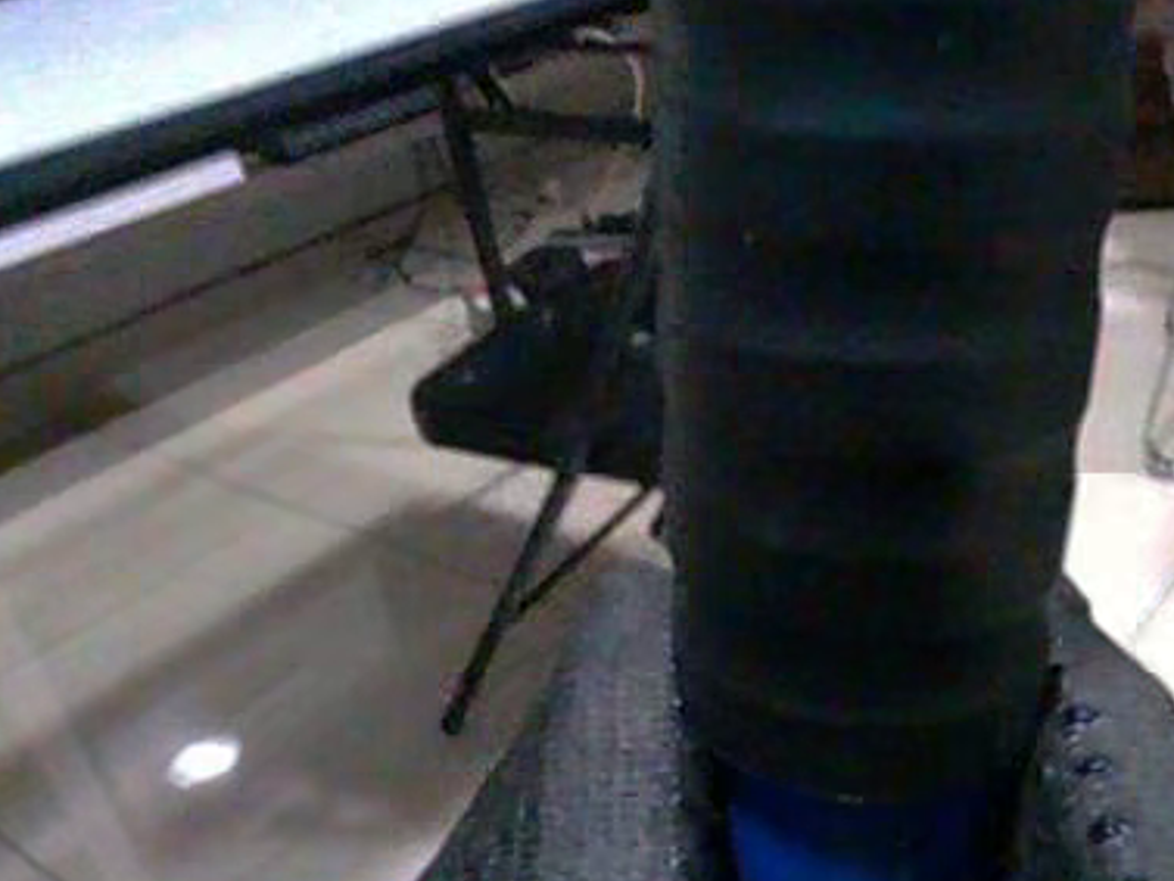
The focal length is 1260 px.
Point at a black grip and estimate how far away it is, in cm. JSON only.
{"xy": [895, 415], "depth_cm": 6.0}
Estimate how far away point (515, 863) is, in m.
0.062
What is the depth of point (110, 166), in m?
0.584
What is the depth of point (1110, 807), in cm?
6.8
